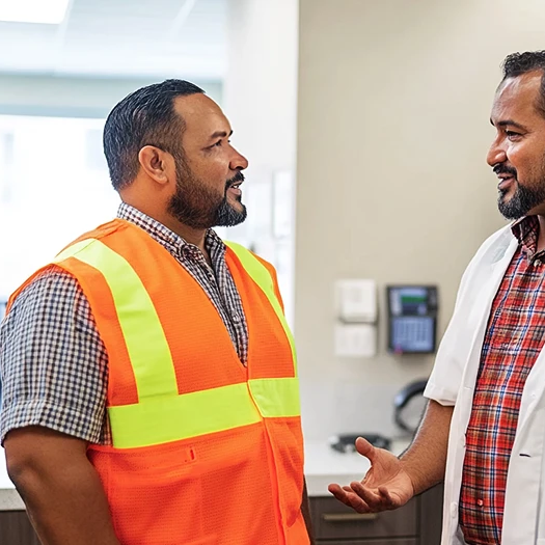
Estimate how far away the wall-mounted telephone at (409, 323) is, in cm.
331.4
